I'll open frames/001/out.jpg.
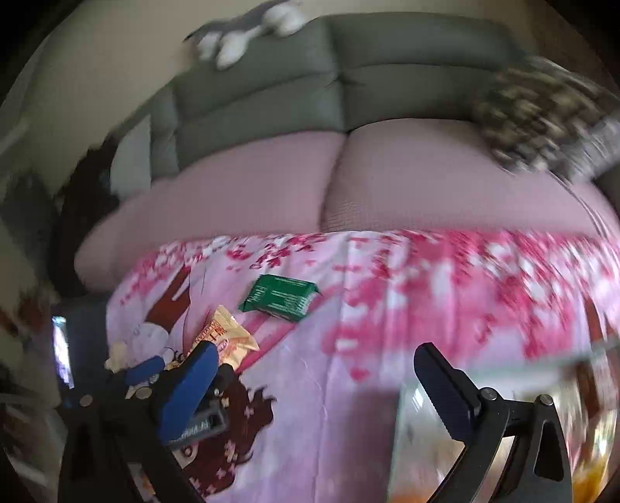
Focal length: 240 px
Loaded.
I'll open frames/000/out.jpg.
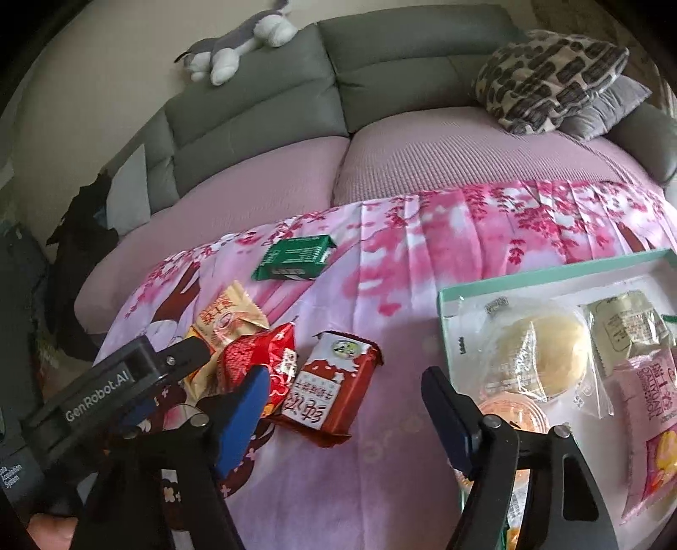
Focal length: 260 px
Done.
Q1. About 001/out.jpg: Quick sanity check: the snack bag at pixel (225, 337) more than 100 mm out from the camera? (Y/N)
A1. Y

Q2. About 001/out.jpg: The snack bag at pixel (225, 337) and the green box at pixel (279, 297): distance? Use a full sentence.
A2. Measured in 3D, the distance from the snack bag at pixel (225, 337) to the green box at pixel (279, 297) is 68 mm.

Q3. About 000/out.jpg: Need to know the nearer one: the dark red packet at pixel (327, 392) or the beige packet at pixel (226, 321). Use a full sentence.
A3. Looking at the dark red packet at pixel (327, 392) and the beige packet at pixel (226, 321), what sits nearer the lens is the dark red packet.

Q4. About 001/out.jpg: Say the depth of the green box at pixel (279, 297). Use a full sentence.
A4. The green box at pixel (279, 297) appears at a camera distance of 240 mm.

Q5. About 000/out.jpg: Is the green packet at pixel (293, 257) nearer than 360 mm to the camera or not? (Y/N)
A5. Y

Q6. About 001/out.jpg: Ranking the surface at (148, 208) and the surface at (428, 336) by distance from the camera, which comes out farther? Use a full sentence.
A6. Seen from the camera, of the surface at (148, 208) and the surface at (428, 336) the further one is the surface at (148, 208).

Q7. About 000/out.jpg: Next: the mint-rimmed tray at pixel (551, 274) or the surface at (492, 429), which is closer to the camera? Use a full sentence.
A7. Comparing the mint-rimmed tray at pixel (551, 274) and the surface at (492, 429), the smaller distance from the camera belongs to the surface at (492, 429).

